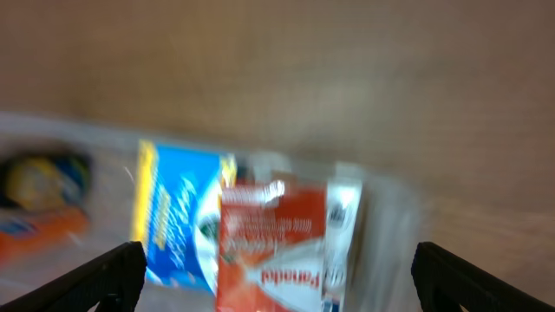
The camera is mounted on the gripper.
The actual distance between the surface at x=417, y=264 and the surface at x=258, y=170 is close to 6.9 in.
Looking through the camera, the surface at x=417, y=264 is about 3.6 in away.
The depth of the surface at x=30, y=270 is 11.3 in.
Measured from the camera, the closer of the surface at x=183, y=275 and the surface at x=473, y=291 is the surface at x=473, y=291.
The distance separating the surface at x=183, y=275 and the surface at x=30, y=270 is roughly 7.4 in.
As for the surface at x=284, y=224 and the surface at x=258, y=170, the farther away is the surface at x=258, y=170.
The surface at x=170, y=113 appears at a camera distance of 10.5 in.
